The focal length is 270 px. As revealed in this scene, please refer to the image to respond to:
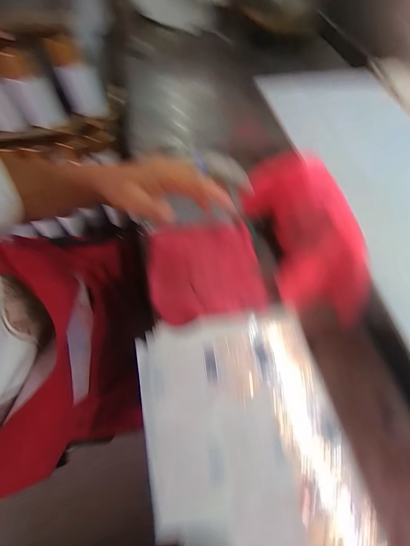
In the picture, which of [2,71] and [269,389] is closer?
[269,389]

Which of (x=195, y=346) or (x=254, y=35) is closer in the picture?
(x=195, y=346)

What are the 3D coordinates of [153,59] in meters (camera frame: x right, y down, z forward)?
(-0.176, -0.728, 0.937)

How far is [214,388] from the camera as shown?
35.9cm

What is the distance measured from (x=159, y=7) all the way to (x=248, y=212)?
43.71 inches

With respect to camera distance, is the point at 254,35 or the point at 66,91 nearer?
the point at 66,91

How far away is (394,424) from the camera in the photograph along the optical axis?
346 mm

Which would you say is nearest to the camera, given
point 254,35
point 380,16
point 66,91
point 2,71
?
point 2,71

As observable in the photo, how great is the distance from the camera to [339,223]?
0.327 m

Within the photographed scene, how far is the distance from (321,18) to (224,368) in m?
1.065

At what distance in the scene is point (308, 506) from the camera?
29.9 cm

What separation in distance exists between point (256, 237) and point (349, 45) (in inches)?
33.29

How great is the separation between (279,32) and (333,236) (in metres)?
0.958

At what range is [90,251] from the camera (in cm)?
54.9

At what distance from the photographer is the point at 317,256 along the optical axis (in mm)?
350

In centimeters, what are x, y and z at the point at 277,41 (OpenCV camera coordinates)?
(24.9, -79.0, 93.6)

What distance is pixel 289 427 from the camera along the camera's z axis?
0.347 metres

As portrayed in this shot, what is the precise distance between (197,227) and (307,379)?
0.262 m

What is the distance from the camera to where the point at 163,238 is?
1.325 ft

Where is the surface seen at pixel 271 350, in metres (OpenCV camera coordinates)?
(0.094, 0.109, 0.387)

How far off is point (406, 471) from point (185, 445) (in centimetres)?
26.4

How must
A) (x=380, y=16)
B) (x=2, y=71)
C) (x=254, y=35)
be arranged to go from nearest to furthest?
(x=2, y=71) < (x=380, y=16) < (x=254, y=35)

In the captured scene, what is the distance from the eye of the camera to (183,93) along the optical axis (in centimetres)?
80.1
